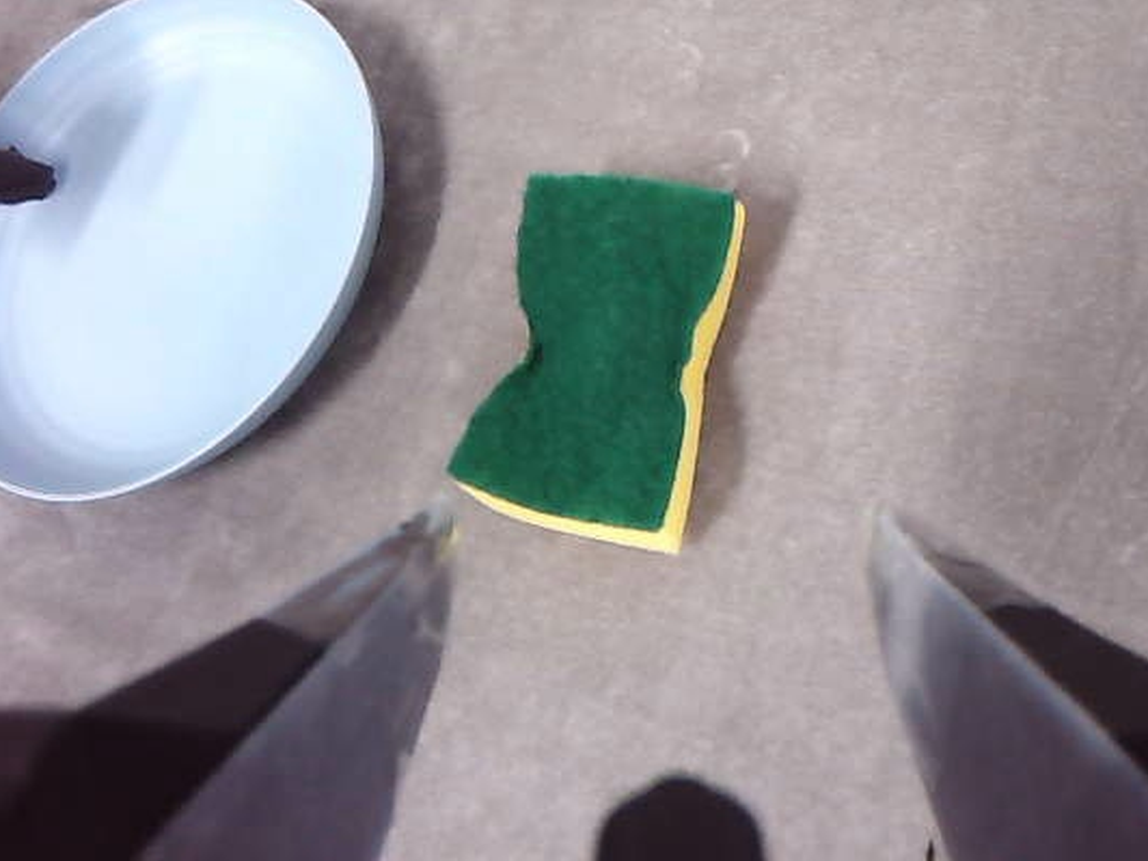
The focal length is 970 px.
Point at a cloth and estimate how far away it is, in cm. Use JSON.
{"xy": [600, 354], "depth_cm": 27.6}
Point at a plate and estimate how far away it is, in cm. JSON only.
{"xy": [171, 234], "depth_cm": 37.3}
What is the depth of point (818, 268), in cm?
29.9
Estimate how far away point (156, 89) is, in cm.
39.3
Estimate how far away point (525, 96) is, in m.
0.353
